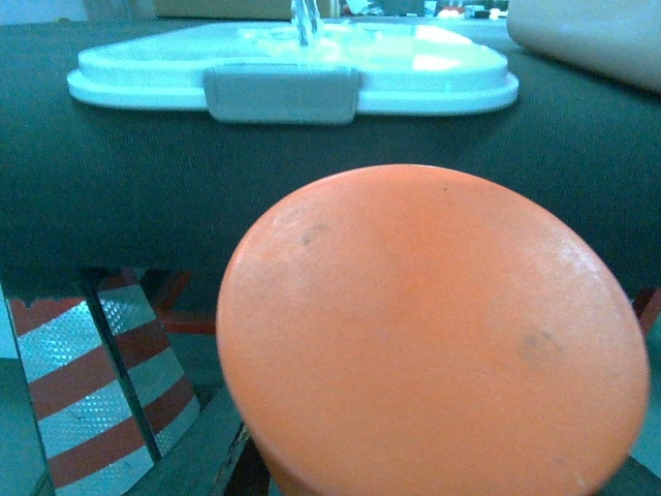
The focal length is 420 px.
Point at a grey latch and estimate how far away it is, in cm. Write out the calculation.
Pixel: (281, 94)
Edges: (205, 94), (358, 94)
Size in the image = 358 - 205 = 153 px
True size ≈ 6.1 cm
Depth = focal length · true size / size in the image = 420 · 6.1 / 153 = 16.7 cm
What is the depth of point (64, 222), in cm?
18.1
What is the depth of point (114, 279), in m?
0.563
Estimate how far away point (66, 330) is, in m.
0.530
